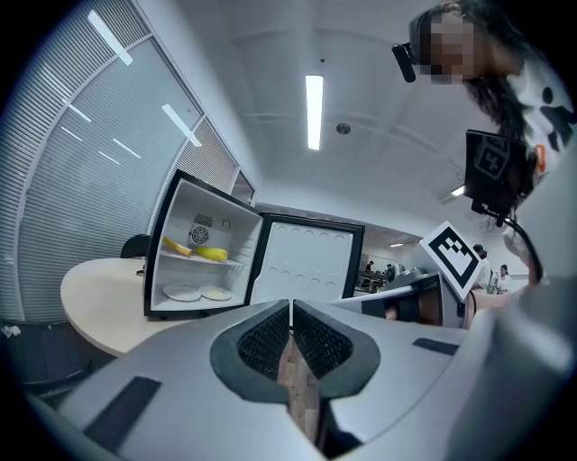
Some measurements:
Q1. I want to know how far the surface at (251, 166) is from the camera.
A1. around 2.63 m

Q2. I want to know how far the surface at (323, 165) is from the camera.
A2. around 3.09 m

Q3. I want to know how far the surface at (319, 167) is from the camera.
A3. around 3.09 m

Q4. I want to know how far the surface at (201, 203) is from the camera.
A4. around 0.53 m

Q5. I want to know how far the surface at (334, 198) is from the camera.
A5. around 2.96 m

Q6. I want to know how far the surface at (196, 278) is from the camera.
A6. around 0.56 m

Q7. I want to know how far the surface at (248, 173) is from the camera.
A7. around 2.59 m

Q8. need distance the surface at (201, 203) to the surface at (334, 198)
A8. around 2.87 m

